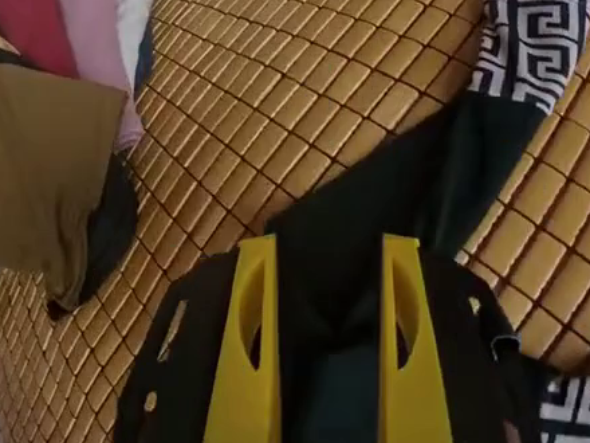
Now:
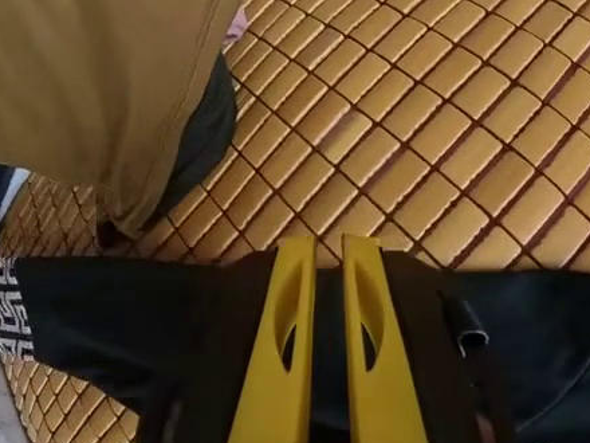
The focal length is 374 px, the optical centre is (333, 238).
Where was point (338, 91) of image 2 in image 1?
[204, 185]
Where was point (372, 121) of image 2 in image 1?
[225, 209]
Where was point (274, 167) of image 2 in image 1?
[162, 251]
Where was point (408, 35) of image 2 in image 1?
[255, 128]
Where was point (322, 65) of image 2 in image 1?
[194, 162]
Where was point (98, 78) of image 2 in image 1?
[27, 193]
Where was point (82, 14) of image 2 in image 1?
[8, 145]
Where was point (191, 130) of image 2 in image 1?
[99, 228]
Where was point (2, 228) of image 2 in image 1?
out of view
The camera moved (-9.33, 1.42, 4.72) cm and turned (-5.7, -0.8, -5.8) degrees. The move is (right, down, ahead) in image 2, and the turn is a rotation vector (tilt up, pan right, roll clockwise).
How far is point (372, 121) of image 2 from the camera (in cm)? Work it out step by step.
In image 1: (225, 209)
Lens distortion: small
Corrected for the turn = (225, 209) rotated by (5.7, 0.8, 5.8) degrees = (235, 161)
Shift in x = 235 − 372 = -137 px
Pixels from centre = 235 − 333 = -98 px
Depth = (focal length × move right − pixels from centre × move ahead) ÷ shift = (374 × (-9.33) − (-98) × 4.72) ÷ (-137) = (-3489.42 − (-462.56)) ÷ (-137) = -3026.86 ÷ (-137) = 22.1 cm
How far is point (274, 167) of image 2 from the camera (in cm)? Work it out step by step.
In image 1: (162, 251)
Lens distortion: too large to triangulate
Depth by eye ≈ 23.3 cm
